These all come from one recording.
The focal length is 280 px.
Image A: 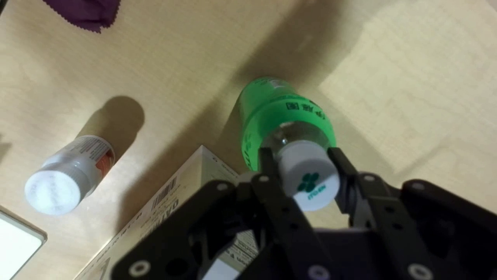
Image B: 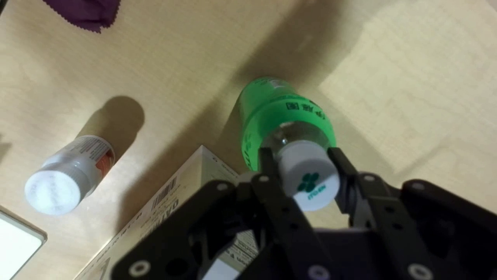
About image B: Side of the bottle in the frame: left.
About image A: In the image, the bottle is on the left.
